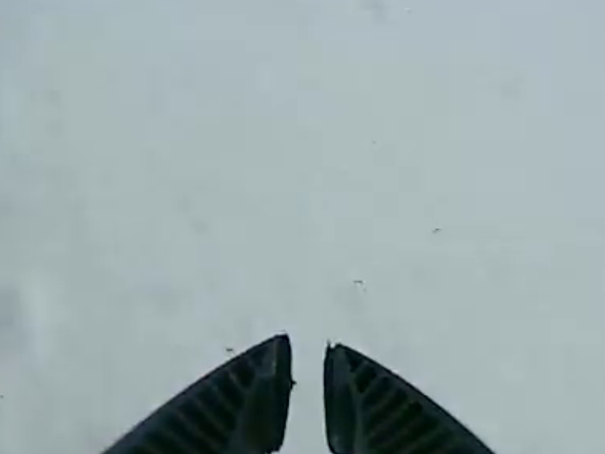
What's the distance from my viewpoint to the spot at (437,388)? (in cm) 21.3 cm, roughly.
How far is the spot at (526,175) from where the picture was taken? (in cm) Approximately 27.1 cm.
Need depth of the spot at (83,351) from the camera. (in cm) Close to 21.0 cm.
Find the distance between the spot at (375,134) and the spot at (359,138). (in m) They're about 0.007 m apart.
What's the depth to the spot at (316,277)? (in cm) The depth is 23.3 cm.
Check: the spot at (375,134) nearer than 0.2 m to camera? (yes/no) No
